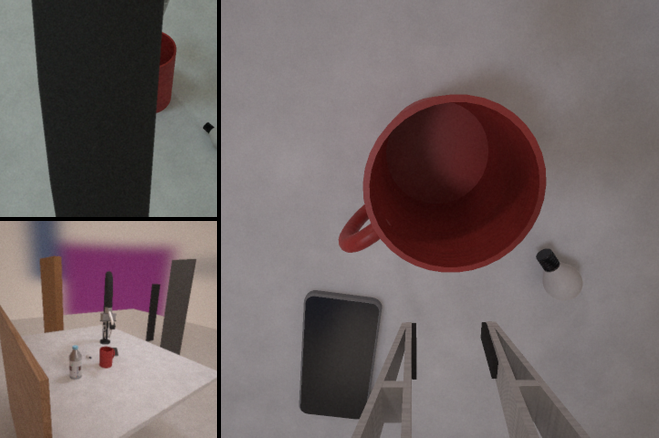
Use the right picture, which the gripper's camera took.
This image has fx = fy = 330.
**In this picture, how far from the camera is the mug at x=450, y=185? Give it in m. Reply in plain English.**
The camera sees the mug at x=450, y=185 at a depth of 0.264 meters.

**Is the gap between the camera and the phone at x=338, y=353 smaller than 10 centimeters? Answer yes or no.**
no

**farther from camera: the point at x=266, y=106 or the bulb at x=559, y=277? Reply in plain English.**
Of the point at x=266, y=106 and the bulb at x=559, y=277, the one with the larger depth is the bulb at x=559, y=277.

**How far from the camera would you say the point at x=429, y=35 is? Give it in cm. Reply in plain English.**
Seen from the camera, the point at x=429, y=35 lies at a depth of 23.1 centimeters.

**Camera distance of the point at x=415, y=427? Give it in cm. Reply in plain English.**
The camera sees the point at x=415, y=427 at a depth of 35.5 centimeters.

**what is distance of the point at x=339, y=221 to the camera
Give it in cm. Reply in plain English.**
The distance between the lens and the point at x=339, y=221 is 27.1 centimeters.

